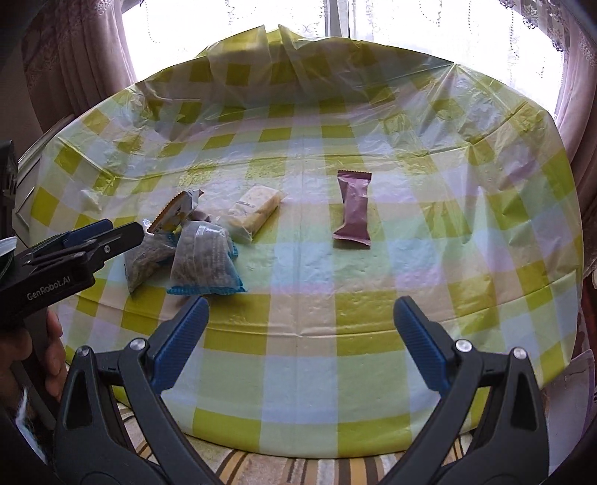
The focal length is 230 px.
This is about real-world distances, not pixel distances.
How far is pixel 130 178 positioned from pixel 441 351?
1.638ft

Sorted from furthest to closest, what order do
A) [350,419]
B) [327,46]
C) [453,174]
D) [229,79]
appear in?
[229,79]
[327,46]
[453,174]
[350,419]

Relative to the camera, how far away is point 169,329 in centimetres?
7.5

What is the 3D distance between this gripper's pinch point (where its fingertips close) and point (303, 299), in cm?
6.6

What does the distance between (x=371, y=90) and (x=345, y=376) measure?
0.51 metres

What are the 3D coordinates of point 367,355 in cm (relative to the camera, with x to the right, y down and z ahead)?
(5.1, 9.6, 15.5)

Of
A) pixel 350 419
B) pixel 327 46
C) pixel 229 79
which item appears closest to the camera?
pixel 350 419

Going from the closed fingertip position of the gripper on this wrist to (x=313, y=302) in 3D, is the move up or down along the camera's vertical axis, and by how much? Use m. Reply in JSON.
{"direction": "down", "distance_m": 0.023}

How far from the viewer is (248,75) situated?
41.7 centimetres

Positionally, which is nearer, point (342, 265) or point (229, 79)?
point (342, 265)

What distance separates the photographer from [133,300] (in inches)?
7.66

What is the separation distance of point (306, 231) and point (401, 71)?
43.9cm

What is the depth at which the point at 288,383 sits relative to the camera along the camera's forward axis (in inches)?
5.76

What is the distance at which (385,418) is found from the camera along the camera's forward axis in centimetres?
12.0

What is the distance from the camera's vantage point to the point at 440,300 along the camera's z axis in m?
0.17

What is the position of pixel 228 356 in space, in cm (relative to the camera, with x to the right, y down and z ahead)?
(-6.0, 10.1, 16.2)

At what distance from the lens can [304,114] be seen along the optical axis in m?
0.44

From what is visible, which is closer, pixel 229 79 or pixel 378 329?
pixel 378 329

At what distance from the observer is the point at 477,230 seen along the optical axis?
0.694 feet

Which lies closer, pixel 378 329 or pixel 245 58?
pixel 378 329

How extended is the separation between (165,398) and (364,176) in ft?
0.98

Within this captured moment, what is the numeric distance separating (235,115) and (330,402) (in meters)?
0.53

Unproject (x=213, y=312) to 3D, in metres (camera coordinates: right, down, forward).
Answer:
(-0.079, 0.071, 0.187)

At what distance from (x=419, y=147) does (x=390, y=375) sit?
0.32m

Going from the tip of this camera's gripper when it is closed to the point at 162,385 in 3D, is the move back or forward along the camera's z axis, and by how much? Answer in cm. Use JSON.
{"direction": "back", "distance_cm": 7.3}

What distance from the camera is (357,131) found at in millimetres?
374

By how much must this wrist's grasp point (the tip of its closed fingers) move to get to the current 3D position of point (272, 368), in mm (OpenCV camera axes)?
(-24, 69, 25)
